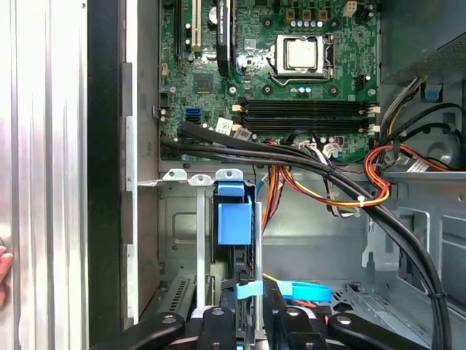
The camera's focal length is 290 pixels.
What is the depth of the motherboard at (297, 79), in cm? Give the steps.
Real size ≈ 24.5 cm
Endpoints: (160, 78), (377, 81)
Size in pixels = √((377 - 160)² + (81 - 78)²) = 217 px
Depth = focal length · real size / size in pixels = 290 · 24.5 / 217 = 32.7 cm
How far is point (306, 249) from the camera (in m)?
0.34
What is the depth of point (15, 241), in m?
0.34
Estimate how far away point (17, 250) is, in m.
0.34
